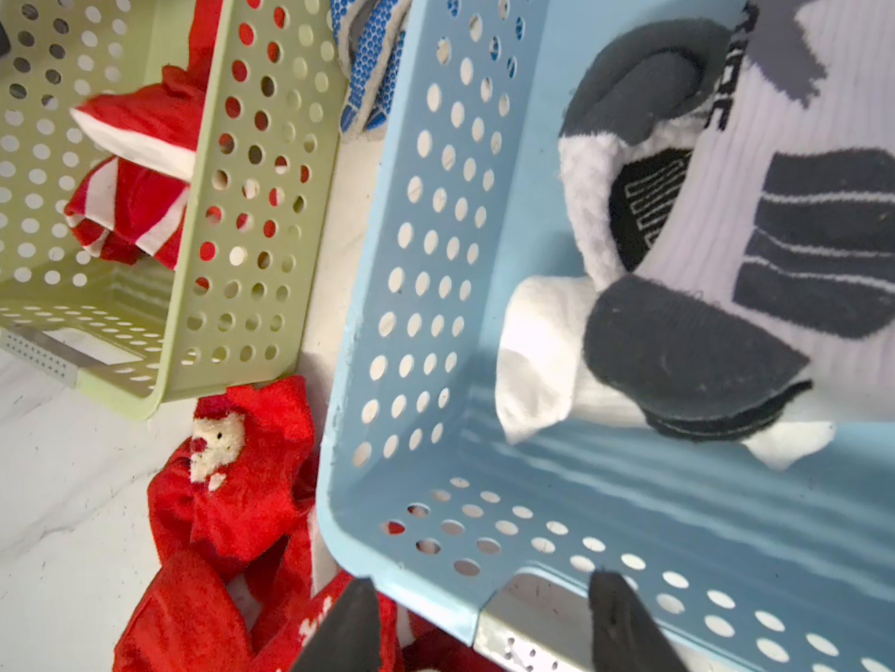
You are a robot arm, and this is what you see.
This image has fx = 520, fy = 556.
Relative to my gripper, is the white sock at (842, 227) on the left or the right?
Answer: Right.
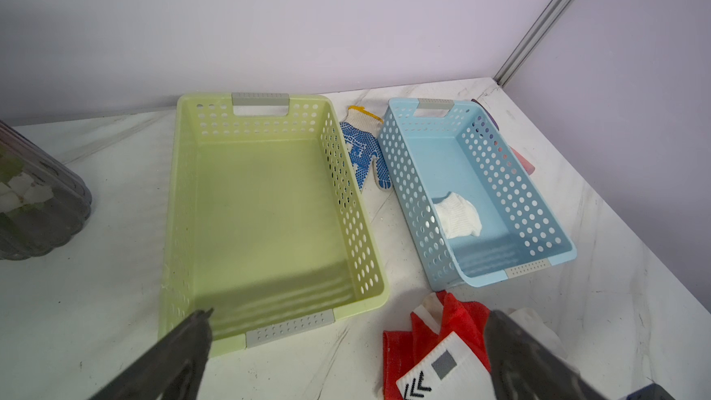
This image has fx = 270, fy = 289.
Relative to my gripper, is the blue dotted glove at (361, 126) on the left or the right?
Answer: Right.
